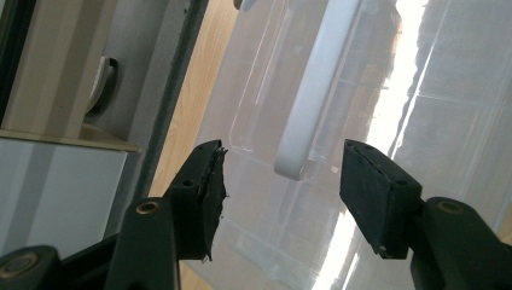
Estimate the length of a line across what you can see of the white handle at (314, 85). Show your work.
Actual span: about 1.3 cm
Edges: (300, 81), (329, 91)
Span in pixels = sqrt((329 - 300)^2 + (91 - 81)^2) = 31 px
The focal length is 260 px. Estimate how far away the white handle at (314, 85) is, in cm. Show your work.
Depth = focal length * actual span / span in pixels = 260 * 1.3 / 31 = 10.9 cm
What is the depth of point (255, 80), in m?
0.404
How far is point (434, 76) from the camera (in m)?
0.279
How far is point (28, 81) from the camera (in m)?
1.043
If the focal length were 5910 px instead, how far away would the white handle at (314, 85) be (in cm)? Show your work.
Depth = focal length * actual span / span in pixels = 5910 * 1.3 / 31 = 247.8 cm
